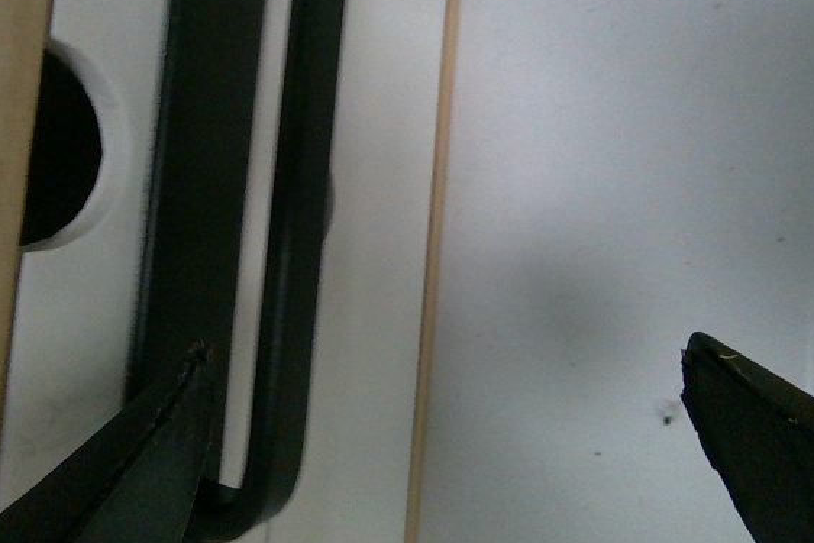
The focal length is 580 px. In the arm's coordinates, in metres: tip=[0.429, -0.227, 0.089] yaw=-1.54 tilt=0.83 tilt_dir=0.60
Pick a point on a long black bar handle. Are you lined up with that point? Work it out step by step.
Long black bar handle: pixel (228, 513)
Going straight down, the gripper lands at: (591, 322)
Gap right in the image ≈ -0.046 m
Gap up in the image ≈ -0.038 m
Image right, in the arm's axes = (cos(yaw), sin(yaw)) = (cos(-1.54), sin(-1.54)) = (0.031, -1.000)
Image up, in the arm's axes = (-sin(yaw), cos(yaw)) = (1.000, 0.031)
Move = gap right × image right + gap up × image up = -0.046 × (0.031, -1.000) + (-0.038) × (1.000, 0.031) = (-0.039, 0.045) m
Goal = tip + move = (0.429, -0.227) + (-0.039, 0.045) = (0.390, -0.182) m
Length of the move = √((-0.039)² + 0.045²) = 0.060 m
Lined up (within 0.02 m)? 0.060 ≥ 0.02, so no
